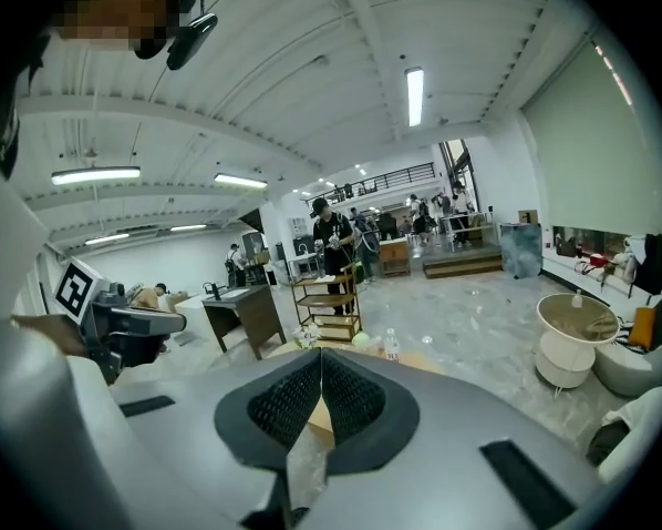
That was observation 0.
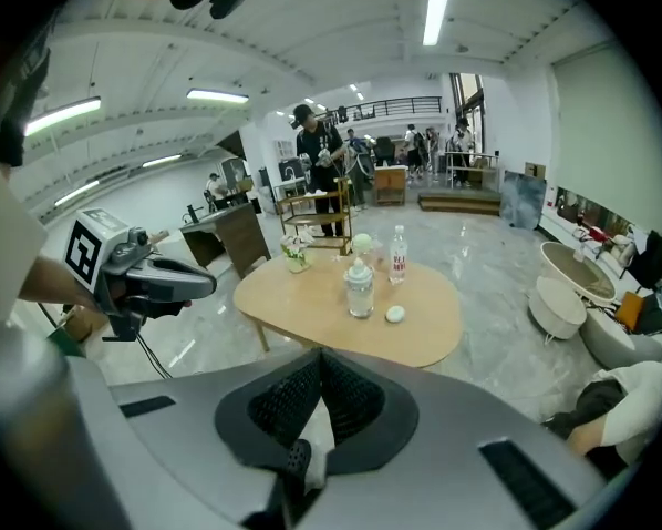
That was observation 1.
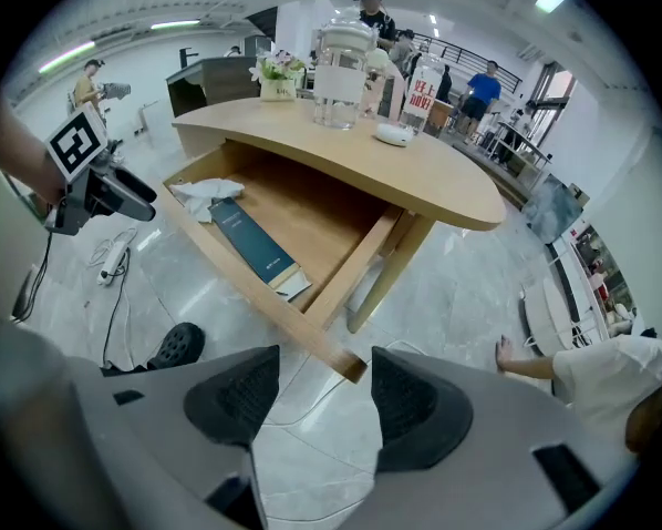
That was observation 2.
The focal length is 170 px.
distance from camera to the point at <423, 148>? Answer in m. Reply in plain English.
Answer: Approximately 0.26 m.
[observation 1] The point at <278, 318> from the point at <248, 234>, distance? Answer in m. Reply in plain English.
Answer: That's roughly 1.21 m.
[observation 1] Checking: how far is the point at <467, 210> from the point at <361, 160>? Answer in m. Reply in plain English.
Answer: Just about 2.06 m.
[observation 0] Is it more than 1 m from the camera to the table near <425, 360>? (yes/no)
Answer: no
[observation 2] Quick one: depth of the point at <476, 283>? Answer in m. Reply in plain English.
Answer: Estimated at 0.70 m.
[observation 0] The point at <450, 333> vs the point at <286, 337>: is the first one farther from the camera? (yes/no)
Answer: no
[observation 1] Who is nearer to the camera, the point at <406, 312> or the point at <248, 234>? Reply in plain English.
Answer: Should be the point at <406, 312>.
